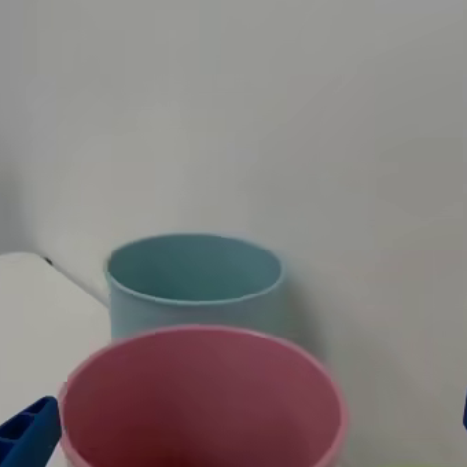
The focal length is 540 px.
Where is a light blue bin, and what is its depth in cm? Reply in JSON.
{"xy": [158, 282], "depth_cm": 57.1}
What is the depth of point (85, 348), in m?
0.748
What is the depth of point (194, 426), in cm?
40.7
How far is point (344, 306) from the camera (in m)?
0.512
